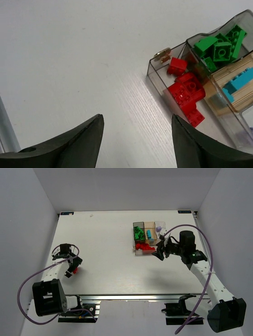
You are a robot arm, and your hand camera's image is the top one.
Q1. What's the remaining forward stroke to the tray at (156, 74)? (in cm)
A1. 15.5

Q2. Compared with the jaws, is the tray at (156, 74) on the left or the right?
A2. right

